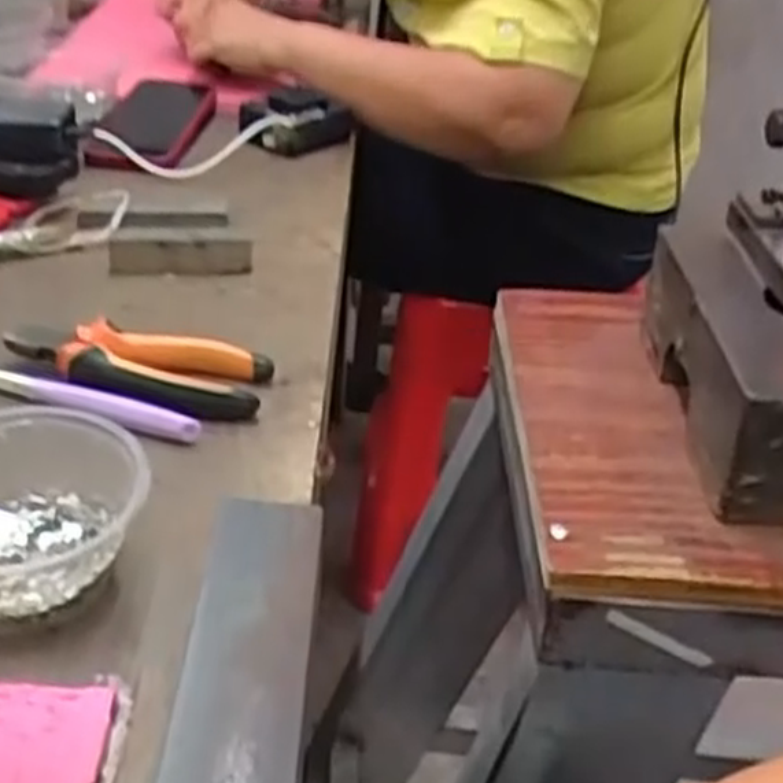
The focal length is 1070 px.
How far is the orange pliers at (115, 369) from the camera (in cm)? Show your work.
Opposite edges: (2, 337), (256, 415)
Actual size across the view ≈ 15.0 cm
Size in pixels = √((256 − 2)² + (415 − 337)²) = 266 px
Distance from the camera = focal length × actual size / size in pixels = 1070 × 15.0 / 266 = 60.3 cm
